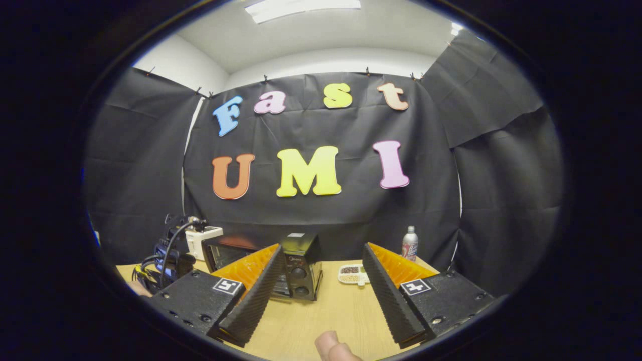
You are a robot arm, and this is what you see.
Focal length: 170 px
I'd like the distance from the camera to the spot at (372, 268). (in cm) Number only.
10.7

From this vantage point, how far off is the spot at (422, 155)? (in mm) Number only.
838

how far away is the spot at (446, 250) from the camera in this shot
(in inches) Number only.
27.0

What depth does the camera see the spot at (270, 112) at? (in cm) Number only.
94.8

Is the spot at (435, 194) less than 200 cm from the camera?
yes

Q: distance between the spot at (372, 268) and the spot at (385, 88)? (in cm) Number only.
129.0

